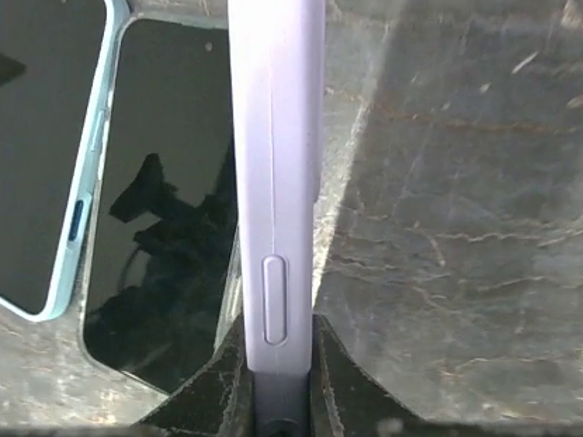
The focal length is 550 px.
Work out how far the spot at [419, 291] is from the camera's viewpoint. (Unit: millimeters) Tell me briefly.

Estimated at 185 millimeters.

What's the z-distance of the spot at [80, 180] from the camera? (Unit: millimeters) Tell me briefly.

The spot at [80, 180] sits about 232 millimeters away.

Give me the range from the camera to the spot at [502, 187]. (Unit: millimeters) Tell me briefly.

It's roughly 173 millimeters from the lens.

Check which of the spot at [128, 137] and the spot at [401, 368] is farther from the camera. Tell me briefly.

The spot at [128, 137], by depth.

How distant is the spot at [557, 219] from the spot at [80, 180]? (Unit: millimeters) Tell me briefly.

Around 182 millimeters.

